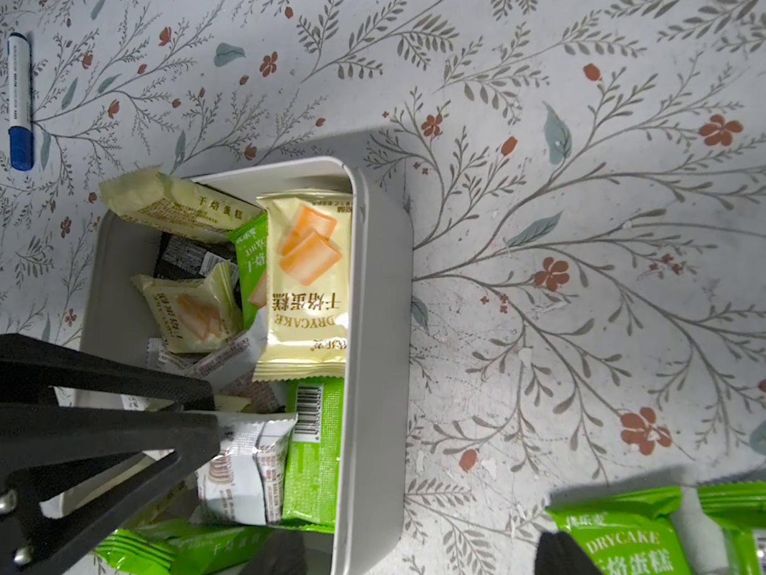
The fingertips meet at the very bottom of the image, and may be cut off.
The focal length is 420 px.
Prompt: how much left or right till im lined up with the white packet at pixel column 239, row 481
Response: Left by 8.8cm

Prompt: Determine the displacement, expressed in the gripper frame, that brings the fingertips to the pale yellow packet at pixel column 306, row 214.
Response: Left by 5.5cm / up by 3.9cm / forward by 12.7cm

Prompt: Distance from the end of the fingers to the storage box at pixel column 118, row 321, please.
Response: 26.4cm

Prompt: From the tips of the fingers, how far forward along the approach axis is the white packet at pixel column 239, row 481?
Response: 8.1cm

